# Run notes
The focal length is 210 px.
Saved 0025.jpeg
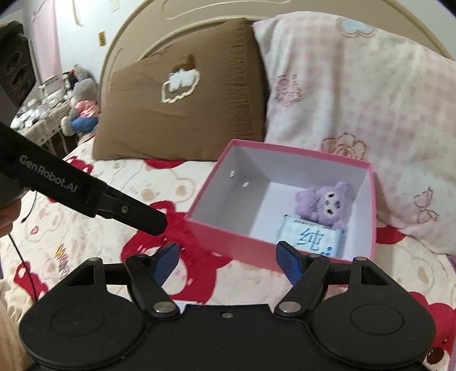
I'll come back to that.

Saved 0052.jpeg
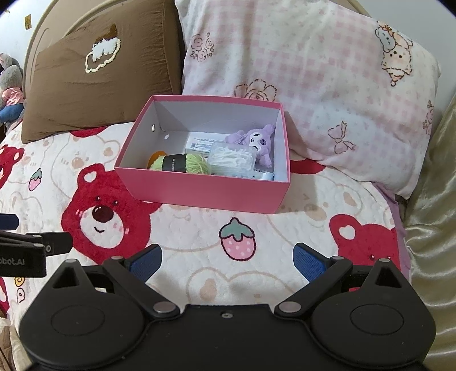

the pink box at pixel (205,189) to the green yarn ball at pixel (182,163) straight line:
2.6 inches
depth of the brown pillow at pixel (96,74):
16.6 inches
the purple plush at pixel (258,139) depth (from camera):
17.4 inches
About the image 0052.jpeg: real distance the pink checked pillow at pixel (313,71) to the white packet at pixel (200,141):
11.5 inches
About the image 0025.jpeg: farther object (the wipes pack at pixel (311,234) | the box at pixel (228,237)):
the wipes pack
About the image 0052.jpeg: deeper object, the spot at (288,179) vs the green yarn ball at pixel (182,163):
the green yarn ball at pixel (182,163)
